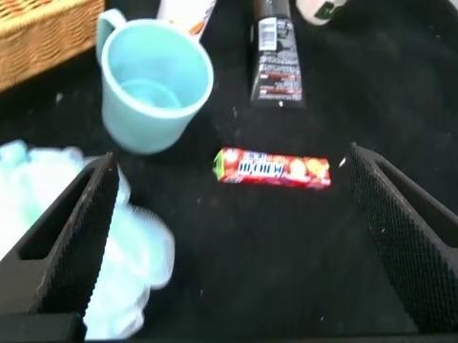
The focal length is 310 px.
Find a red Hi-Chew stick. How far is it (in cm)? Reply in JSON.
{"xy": [243, 167], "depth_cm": 29.9}
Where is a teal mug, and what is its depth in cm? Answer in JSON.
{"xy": [154, 61], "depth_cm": 25.6}
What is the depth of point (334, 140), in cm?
37.6
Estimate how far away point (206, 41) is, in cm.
35.9
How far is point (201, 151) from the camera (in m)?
0.311
